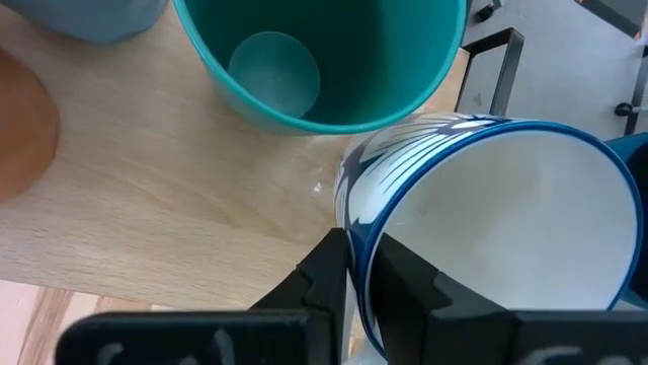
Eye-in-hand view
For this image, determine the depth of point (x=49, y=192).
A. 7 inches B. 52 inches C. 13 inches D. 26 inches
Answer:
A
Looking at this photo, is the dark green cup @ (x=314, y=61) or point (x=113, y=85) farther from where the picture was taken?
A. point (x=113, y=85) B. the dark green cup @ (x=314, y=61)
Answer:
B
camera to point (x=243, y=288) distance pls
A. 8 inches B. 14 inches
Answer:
A
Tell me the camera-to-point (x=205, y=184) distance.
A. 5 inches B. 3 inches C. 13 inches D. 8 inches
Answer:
D
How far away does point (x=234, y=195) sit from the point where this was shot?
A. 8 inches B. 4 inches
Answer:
A
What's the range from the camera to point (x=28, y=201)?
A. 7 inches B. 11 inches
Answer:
A
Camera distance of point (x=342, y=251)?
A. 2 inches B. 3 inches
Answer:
B
